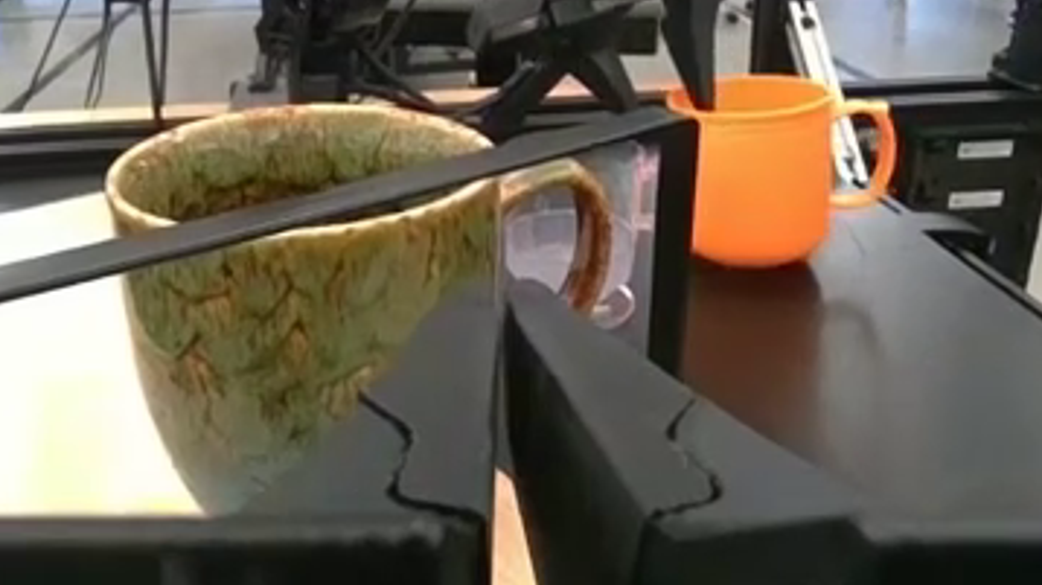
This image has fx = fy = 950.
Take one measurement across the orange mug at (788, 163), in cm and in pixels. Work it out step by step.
True size ≈ 10.3 cm
Endpoints: (774, 78), (805, 256)
Apparent size = √((805 - 774)² + (256 - 78)²) = 181 px
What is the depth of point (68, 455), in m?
0.31
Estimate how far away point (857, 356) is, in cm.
43.6
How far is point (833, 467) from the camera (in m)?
0.36
